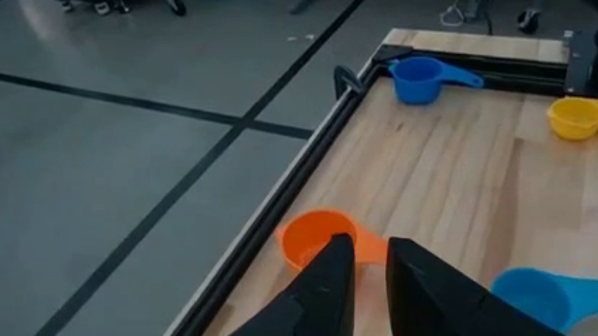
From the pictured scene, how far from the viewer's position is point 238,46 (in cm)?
303.7

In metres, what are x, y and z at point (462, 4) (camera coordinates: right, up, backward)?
(1.087, 1.080, -2.983)

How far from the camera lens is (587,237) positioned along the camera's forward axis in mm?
482

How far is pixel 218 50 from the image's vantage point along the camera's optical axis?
3031 millimetres

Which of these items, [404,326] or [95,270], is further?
[95,270]

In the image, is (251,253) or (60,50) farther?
(60,50)

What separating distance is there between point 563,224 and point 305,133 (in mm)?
1692

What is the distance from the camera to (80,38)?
3.581 metres

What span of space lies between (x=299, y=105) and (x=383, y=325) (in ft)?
6.479

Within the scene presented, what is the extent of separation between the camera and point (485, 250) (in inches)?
19.57

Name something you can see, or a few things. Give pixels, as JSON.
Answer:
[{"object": "orange cup", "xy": [320, 238]}]

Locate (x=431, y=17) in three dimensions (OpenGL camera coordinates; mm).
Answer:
(846, 956, -2882)

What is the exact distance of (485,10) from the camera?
2.879 metres

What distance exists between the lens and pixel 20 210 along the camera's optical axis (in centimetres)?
208.3

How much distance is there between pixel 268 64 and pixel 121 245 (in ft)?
4.678

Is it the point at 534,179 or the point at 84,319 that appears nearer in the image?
the point at 534,179

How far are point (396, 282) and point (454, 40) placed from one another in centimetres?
86.2

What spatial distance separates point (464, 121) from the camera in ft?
2.223
